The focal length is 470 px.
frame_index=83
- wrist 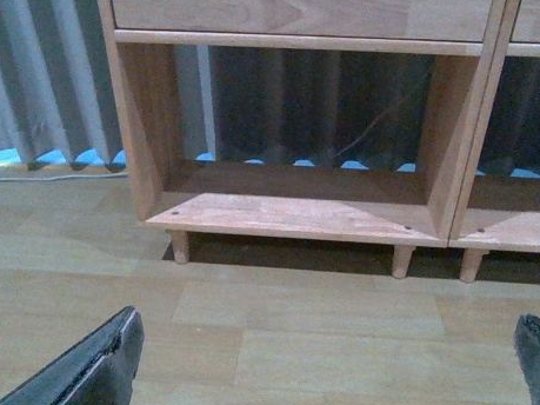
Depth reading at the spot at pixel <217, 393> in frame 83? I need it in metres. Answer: Approximately 0.706m.
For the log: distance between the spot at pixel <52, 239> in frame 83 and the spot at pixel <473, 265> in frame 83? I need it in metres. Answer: Approximately 0.894m.
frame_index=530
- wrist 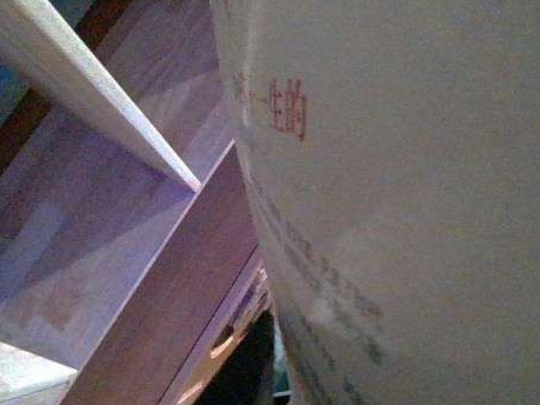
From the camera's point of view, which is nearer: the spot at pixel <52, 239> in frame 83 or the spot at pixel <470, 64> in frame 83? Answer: The spot at pixel <470, 64> in frame 83.
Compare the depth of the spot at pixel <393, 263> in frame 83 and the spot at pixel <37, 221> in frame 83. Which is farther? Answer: The spot at pixel <37, 221> in frame 83.
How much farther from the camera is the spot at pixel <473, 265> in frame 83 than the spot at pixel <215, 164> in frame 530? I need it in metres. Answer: 0.172m.
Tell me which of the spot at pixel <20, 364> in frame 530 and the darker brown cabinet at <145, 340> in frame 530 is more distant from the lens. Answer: The darker brown cabinet at <145, 340> in frame 530.
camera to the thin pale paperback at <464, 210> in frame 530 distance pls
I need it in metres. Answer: Approximately 0.058m.
